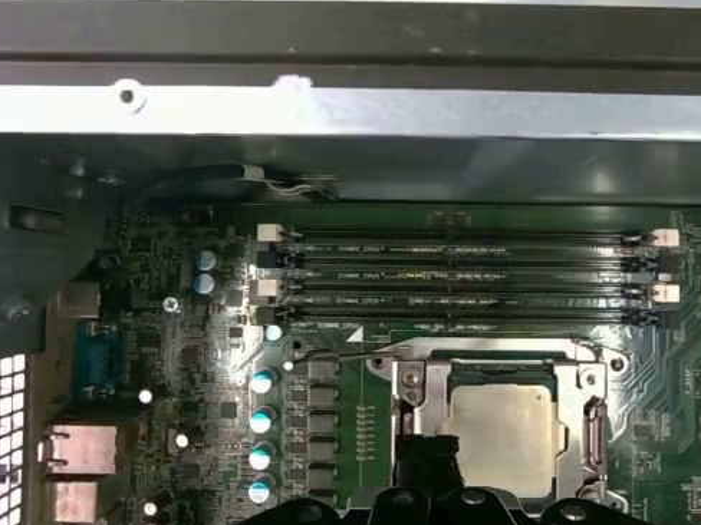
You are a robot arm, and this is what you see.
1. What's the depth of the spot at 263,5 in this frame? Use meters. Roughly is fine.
0.08 meters
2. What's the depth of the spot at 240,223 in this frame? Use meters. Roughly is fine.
0.23 meters
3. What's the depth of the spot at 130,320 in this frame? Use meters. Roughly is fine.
0.23 meters
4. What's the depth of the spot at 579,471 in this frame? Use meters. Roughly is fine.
0.21 meters
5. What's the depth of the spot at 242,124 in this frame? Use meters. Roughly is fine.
0.08 meters
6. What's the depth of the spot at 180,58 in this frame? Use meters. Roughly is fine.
0.08 meters
